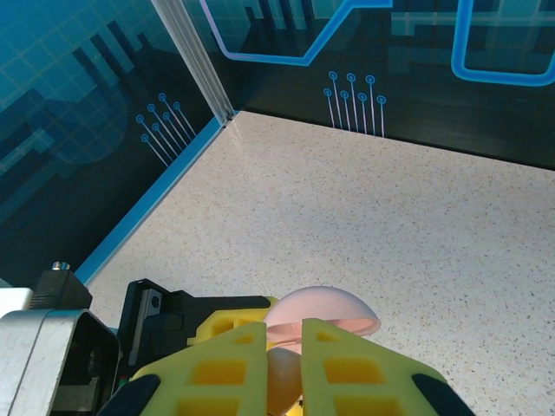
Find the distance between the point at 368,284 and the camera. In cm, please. ~50.7 centimetres
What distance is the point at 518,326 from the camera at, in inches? ~16.5 inches
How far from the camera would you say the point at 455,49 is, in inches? ~18.7 inches
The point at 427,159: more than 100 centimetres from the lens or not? no
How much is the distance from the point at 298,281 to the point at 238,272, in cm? ~11.1 centimetres
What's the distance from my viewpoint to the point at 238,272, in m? ~0.585 metres
